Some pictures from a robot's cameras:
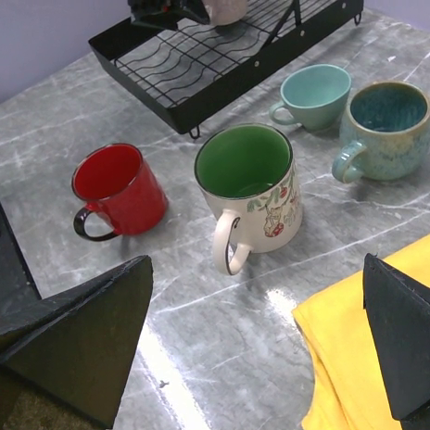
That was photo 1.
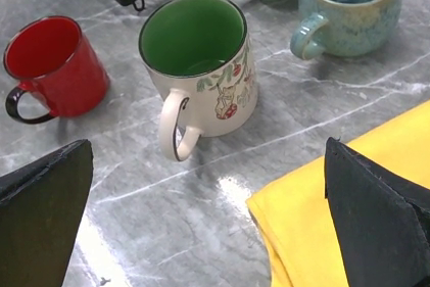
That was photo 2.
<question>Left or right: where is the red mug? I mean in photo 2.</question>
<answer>left</answer>
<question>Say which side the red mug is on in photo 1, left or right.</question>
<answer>left</answer>
